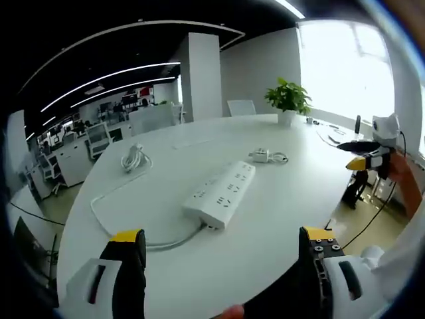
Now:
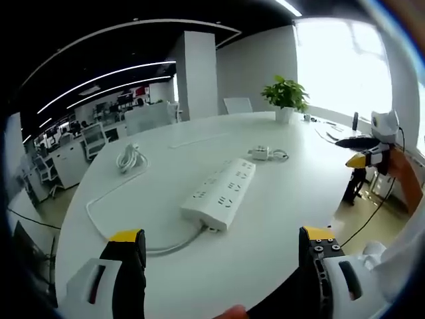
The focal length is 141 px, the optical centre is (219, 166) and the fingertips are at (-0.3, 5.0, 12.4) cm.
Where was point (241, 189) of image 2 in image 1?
[240, 190]
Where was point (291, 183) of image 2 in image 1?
[289, 185]
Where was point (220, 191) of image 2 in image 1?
[219, 191]
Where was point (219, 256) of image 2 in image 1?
[216, 253]
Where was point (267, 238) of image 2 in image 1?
[264, 237]
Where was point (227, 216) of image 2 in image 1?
[225, 216]
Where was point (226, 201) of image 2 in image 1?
[224, 201]
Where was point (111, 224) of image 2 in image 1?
[115, 221]
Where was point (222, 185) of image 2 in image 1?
[221, 186]
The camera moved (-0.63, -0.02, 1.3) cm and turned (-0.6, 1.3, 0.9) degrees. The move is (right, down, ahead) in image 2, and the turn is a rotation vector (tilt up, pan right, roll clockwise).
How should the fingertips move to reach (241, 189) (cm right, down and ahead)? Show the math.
Same point in image 1: (240, 190)
Lens distortion: small
Without the rotation = (240, 190) rotated by (0.6, -1.3, -0.9) degrees = (237, 188)
Shift in x = 237 - 241 = -4 px, too small to triangulate
Depth ≈ 27.5 cm
Right of the camera ≈ 4.4 cm
Down from the camera ≈ 4.7 cm
Offset = (right, down, depth) - fingertips = (4.4, 4.7, 27.5) - (-0.3, 5.0, 12.4) = (4.7, -0.3, 15.1) cm
If I closed now, would that point be between the fingertips? no
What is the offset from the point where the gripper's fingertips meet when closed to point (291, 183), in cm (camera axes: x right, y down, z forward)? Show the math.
Same point in image 1: (289, 185)
Lens distortion: small
Without the rotation = (289, 185) rotated by (0.6, -1.3, -0.9) degrees = (285, 182)
Shift in x = 285 - 291 = -6 px, too small to triangulate
Depth ≈ 31.5 cm
Right of the camera ≈ 17.8 cm
Down from the camera ≈ 4.2 cm
Offset = (right, down, depth) - fingertips = (17.8, 4.2, 31.5) - (-0.3, 5.0, 12.4) = (18.1, -0.8, 19.1) cm
If I closed now, would that point be between the fingertips? no
